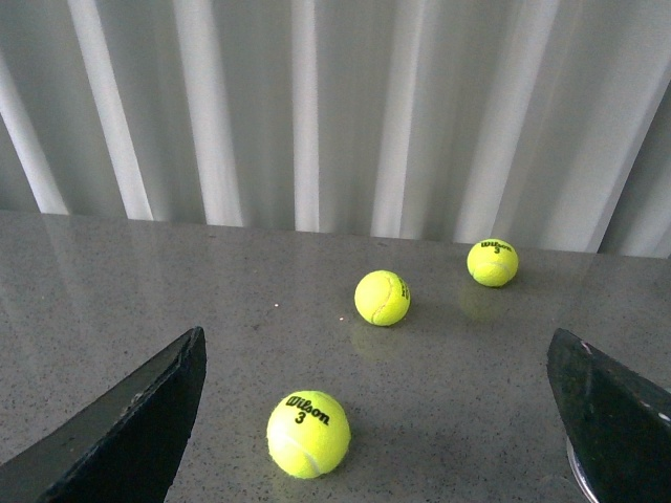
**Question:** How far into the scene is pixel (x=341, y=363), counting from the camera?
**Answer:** Roughly 45.8 centimetres.

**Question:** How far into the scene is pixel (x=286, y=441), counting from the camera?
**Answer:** Roughly 31.9 centimetres.

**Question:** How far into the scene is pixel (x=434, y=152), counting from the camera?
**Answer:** Roughly 63.9 centimetres.

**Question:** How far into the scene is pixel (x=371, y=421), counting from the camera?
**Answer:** Roughly 39.4 centimetres.

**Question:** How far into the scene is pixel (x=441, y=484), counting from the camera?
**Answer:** Roughly 34.5 centimetres.

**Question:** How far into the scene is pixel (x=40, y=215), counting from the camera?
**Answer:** Roughly 72.4 centimetres.

